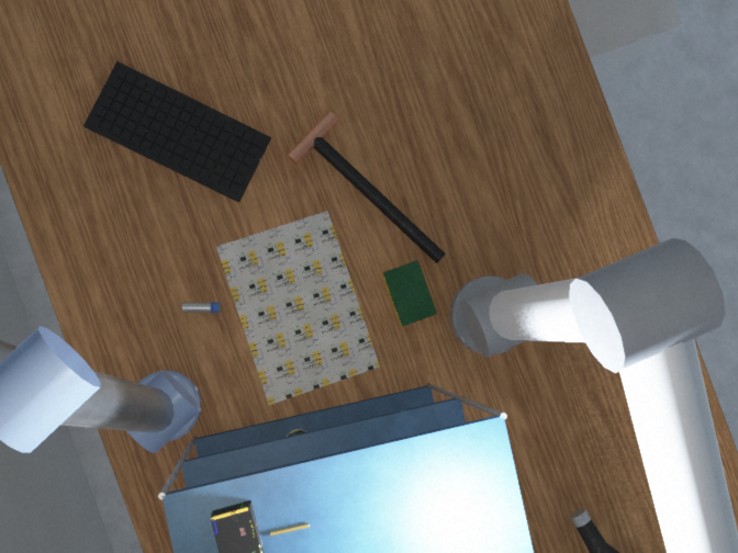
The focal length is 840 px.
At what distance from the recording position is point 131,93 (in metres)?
1.460

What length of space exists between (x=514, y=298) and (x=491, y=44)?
1.847 ft

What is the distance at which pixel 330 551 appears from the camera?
3.316 feet

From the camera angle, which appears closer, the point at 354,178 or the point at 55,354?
the point at 55,354

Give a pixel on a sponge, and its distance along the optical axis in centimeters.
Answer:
(409, 293), 149.5 centimeters

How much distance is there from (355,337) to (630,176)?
602mm

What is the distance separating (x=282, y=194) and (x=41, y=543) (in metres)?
0.953

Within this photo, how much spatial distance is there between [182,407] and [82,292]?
0.991ft

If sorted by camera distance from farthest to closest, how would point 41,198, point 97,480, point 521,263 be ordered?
point 97,480
point 521,263
point 41,198

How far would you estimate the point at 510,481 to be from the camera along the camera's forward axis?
1.043 m

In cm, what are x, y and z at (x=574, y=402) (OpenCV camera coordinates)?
(37.9, 23.1, 155.0)

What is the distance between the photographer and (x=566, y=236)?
5.130 ft

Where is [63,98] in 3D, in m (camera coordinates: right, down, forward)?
(-0.538, -0.314, 1.462)

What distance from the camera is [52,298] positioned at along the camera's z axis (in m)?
1.443

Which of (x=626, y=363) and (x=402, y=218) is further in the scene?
(x=402, y=218)

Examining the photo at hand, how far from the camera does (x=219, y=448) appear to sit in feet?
4.755

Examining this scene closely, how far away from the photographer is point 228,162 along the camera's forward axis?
1479mm

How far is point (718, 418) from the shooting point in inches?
62.33

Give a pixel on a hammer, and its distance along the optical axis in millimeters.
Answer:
[360, 182], 1495 millimeters
